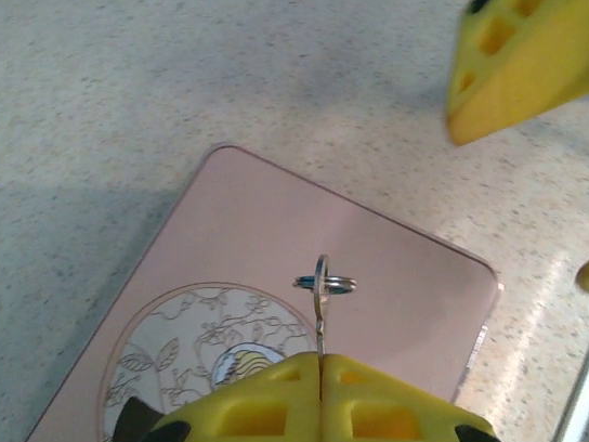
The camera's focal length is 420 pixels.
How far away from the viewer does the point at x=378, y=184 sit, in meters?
0.319 m

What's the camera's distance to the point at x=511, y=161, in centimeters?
31.3 cm

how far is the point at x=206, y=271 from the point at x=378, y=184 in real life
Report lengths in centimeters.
15.5 cm

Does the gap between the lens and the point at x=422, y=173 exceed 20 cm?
Yes

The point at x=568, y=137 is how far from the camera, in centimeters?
31.4 cm

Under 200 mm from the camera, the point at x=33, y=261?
No

